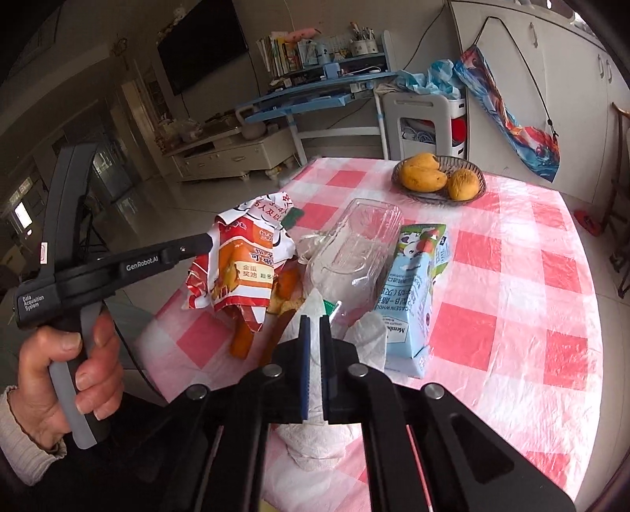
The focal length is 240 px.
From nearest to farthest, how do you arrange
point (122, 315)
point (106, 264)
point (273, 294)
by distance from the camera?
point (106, 264)
point (273, 294)
point (122, 315)

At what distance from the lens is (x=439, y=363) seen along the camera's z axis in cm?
15.5

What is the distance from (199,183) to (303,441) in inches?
97.28

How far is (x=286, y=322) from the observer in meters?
0.196

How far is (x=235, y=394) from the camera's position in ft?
0.213

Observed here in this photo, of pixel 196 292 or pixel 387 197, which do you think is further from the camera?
pixel 387 197

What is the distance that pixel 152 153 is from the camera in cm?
293.6

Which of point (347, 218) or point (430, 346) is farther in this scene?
point (347, 218)

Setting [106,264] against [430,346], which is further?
[430,346]

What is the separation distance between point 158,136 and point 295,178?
275.6 cm

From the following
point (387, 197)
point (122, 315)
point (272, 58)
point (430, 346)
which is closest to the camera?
point (430, 346)

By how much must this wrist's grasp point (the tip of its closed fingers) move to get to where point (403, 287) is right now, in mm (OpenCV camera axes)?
(56, -22, 20)

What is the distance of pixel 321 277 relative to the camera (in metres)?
0.181

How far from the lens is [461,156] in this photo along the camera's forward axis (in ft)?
3.034

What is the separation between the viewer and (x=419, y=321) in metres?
0.142

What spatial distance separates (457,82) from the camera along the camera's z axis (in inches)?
26.13

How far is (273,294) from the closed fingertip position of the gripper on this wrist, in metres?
0.106

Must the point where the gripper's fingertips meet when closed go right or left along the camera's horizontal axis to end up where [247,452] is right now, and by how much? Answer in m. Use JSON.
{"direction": "left", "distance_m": 0.017}

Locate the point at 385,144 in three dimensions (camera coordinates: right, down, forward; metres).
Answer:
(0.369, -0.630, 1.127)

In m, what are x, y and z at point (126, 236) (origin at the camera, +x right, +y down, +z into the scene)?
(-1.885, -0.281, 1.881)

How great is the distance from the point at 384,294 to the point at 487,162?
116.6 centimetres

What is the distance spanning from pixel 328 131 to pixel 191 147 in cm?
127.2

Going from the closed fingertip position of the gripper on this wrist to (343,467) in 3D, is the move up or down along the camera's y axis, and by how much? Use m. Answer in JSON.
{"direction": "down", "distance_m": 0.098}

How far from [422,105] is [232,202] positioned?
1.260 metres

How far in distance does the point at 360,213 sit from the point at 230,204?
4.725ft

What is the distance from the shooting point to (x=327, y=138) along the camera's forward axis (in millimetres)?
1494

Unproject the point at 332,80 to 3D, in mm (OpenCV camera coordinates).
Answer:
(66, -707, 736)
